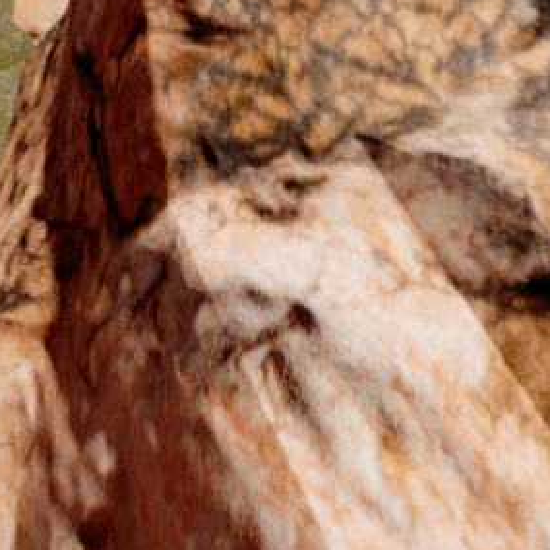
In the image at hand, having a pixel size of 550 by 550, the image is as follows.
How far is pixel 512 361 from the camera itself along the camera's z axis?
11.4ft

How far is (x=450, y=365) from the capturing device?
3.34 metres

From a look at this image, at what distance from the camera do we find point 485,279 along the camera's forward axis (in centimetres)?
351

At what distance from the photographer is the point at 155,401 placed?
14.4 feet

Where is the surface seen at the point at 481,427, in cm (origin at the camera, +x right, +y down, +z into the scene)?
(96, 68, 323)

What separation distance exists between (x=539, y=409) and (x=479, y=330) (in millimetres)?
452

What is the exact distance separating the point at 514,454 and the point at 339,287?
1106mm

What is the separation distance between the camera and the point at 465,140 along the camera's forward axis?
3.69 m

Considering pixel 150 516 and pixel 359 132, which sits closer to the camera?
pixel 359 132

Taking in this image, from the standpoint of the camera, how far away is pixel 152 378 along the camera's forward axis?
14.7 feet

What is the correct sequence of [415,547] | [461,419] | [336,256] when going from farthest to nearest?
[336,256], [461,419], [415,547]

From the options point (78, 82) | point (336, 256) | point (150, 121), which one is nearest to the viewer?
point (336, 256)

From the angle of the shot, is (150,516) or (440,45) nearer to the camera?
(440,45)

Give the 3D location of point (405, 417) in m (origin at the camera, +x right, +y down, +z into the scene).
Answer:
(0.59, 0.62, 3.10)

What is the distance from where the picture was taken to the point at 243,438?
3.50 meters

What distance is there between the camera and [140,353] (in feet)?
15.4

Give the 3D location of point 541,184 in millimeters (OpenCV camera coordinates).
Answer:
(1387, -496, 3340)

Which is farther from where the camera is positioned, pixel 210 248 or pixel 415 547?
pixel 210 248

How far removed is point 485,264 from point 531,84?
1208 millimetres

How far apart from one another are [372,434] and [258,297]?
103 centimetres

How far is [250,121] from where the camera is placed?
4235 millimetres

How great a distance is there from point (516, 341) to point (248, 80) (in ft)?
7.68

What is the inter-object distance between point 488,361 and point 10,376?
5076 mm
